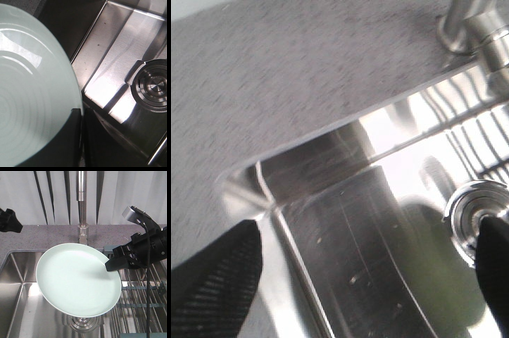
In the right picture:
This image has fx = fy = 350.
Q: Is the round steel drain at <470, 212> leftward or rightward of the gripper?
A: Right.
Q: How much approach distance remains between the fingertips and the round steel drain at <470, 212>?
A: Around 335 mm.
